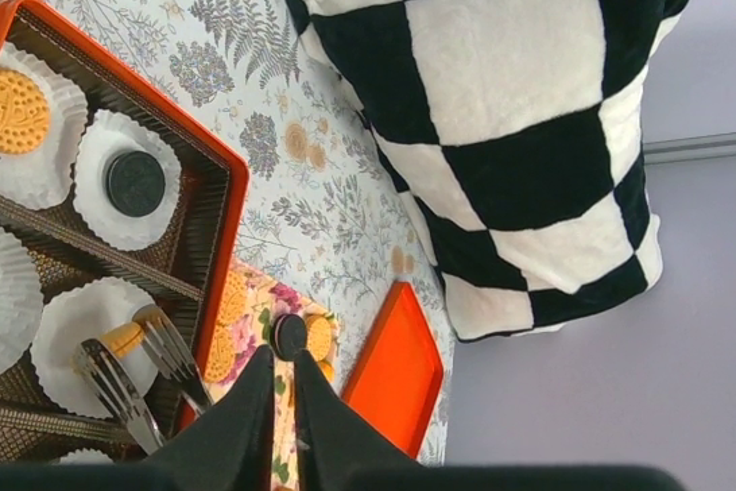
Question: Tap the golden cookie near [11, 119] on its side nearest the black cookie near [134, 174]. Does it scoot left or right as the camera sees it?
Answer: left

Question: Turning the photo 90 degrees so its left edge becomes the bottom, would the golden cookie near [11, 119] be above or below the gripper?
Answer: below

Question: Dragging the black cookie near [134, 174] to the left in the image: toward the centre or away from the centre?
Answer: away from the centre

